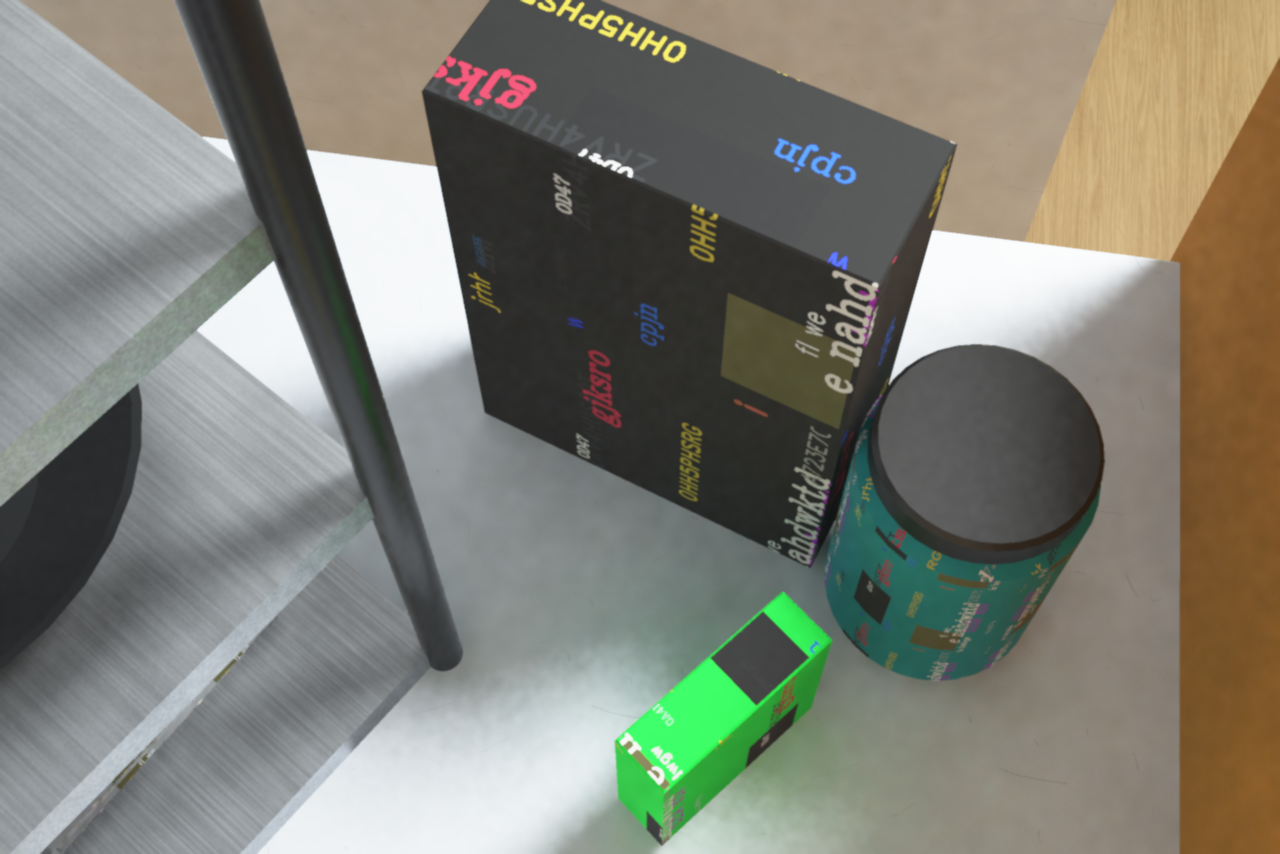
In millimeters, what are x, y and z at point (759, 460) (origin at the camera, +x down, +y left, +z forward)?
(12, -44, 580)

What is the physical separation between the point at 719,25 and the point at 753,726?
707 millimetres

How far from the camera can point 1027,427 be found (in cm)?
52.3

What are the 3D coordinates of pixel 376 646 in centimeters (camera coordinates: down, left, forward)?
(8.5, 10.2, 60.9)

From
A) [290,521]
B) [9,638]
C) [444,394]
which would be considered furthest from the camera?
[444,394]

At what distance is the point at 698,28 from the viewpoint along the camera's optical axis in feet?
3.745

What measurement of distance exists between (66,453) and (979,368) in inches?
11.67

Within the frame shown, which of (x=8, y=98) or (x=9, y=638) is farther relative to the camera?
(x=9, y=638)

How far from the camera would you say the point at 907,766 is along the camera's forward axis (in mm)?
602

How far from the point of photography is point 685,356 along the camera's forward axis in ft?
1.776

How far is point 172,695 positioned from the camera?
0.452m

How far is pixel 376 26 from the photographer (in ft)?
3.925

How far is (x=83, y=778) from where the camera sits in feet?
1.439

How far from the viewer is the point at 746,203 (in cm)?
46.3

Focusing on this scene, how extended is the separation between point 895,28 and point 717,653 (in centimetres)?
69.1

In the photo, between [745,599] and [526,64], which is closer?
[526,64]

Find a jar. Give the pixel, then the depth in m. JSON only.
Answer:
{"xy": [961, 509], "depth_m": 0.509}

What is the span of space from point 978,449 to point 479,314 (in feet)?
0.640
